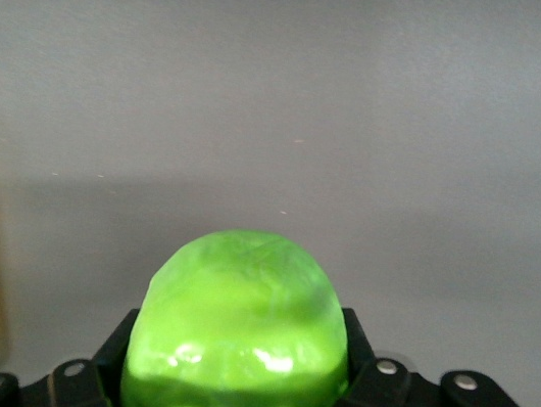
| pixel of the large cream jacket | not visible |
| line length the spot at pixel (232, 20) to the spot at pixel (372, 101) | 5.0 inches |
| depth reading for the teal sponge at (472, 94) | not in view |
